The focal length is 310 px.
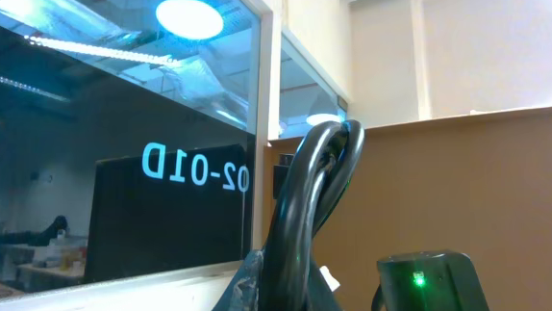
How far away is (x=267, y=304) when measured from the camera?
0.230 feet

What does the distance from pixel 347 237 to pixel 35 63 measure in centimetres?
82.1

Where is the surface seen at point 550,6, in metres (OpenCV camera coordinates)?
(1.565, -0.849, 1.716)

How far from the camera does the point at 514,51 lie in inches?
69.77

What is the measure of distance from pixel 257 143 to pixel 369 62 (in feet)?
4.399

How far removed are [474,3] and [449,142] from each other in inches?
67.57

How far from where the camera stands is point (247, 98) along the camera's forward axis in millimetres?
1128

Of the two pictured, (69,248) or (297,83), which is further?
(297,83)

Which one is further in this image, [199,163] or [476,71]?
[476,71]

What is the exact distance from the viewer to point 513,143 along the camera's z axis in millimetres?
681

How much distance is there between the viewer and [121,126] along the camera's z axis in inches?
27.53

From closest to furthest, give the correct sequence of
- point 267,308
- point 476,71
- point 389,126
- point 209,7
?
point 267,308
point 389,126
point 209,7
point 476,71

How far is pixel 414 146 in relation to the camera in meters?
0.818

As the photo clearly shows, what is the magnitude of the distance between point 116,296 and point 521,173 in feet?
2.911

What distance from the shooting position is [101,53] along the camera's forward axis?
0.674 m

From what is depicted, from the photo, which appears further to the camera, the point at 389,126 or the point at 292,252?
the point at 389,126

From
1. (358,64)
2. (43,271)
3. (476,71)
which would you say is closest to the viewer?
(43,271)

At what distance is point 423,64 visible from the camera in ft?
6.520

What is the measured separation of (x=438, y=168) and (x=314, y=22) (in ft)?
3.717

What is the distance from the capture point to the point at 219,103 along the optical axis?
99.3 cm

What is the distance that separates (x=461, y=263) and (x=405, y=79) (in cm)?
198.0

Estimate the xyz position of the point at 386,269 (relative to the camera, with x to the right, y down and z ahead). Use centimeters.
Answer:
(8.7, 9.0, 24.3)

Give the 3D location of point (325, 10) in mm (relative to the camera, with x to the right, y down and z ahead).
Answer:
(288, -839, 1794)
